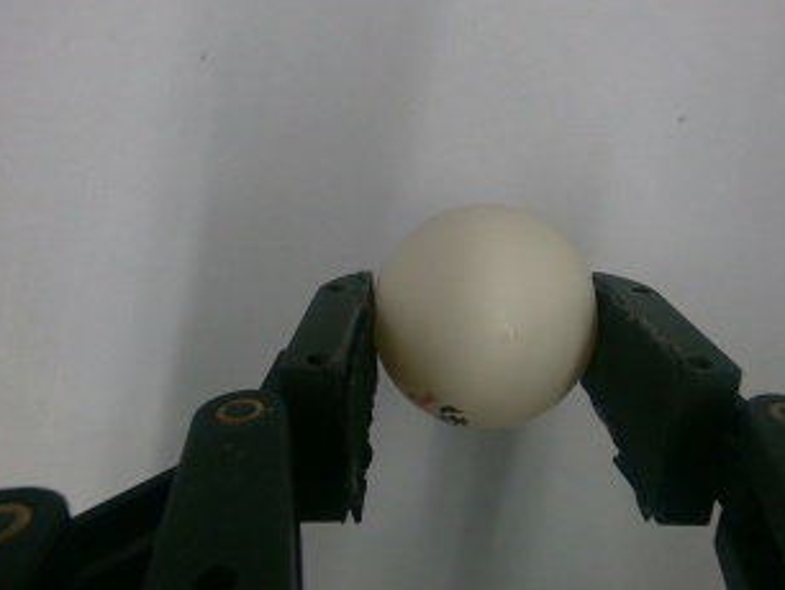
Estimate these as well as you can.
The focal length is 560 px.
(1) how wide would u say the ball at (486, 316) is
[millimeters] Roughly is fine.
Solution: 34
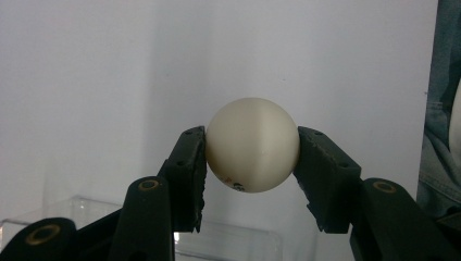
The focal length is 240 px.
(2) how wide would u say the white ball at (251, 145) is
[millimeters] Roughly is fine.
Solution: 35
